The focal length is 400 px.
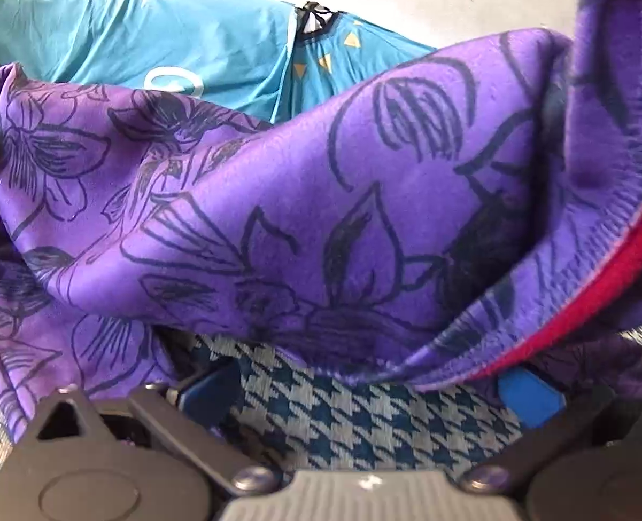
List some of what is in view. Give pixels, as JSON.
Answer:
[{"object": "purple garment", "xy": [254, 198]}, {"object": "houndstooth bed cover", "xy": [372, 422]}]

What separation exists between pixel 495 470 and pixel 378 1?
545 millimetres

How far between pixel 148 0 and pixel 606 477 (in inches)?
21.12

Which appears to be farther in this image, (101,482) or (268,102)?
(268,102)

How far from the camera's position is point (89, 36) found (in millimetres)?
366

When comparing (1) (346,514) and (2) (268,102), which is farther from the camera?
(2) (268,102)

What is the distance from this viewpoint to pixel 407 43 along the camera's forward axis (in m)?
0.43

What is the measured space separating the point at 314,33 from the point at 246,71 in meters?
0.09

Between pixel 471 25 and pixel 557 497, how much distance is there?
0.58 m

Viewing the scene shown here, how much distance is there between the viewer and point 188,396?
10.2 cm

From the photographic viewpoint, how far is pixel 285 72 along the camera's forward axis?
1.305 ft

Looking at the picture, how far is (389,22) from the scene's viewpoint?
46.2 cm

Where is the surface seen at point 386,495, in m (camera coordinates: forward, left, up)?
(0.056, -0.010, -0.038)

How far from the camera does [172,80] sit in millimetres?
401

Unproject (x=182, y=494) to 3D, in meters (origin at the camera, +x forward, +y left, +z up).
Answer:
(0.056, 0.025, -0.039)

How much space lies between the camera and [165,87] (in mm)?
401

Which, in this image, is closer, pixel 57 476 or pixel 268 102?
pixel 57 476

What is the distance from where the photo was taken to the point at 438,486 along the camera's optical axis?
0.188ft
